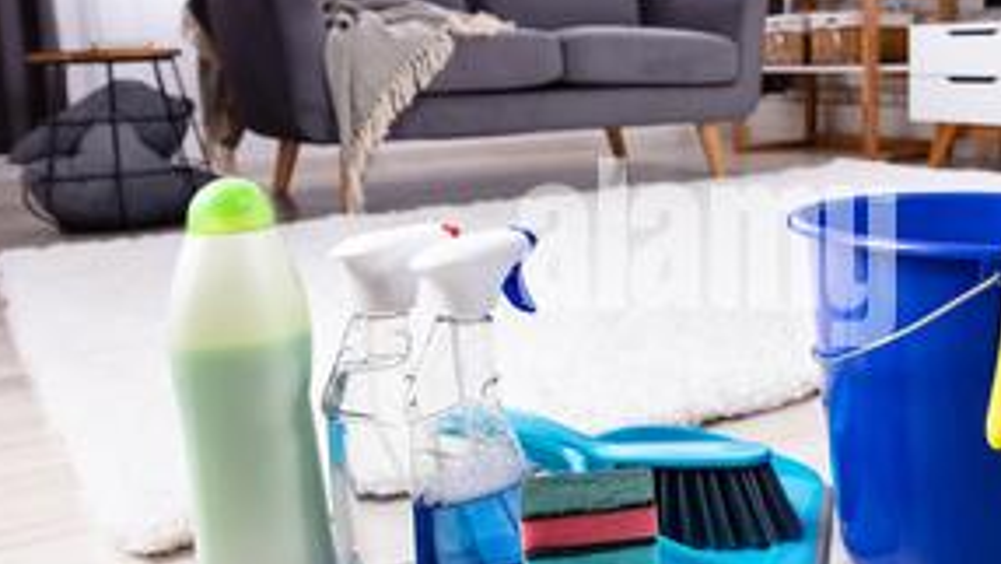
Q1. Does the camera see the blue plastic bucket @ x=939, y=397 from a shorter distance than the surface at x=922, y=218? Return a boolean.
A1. True

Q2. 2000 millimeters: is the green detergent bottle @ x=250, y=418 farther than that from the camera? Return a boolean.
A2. False

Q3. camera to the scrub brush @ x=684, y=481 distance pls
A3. 117.9 centimeters

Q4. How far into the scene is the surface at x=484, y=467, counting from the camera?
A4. 111.9 centimeters

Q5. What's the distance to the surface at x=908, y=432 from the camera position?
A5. 111.5 centimeters

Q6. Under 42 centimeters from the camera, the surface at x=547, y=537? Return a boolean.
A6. False

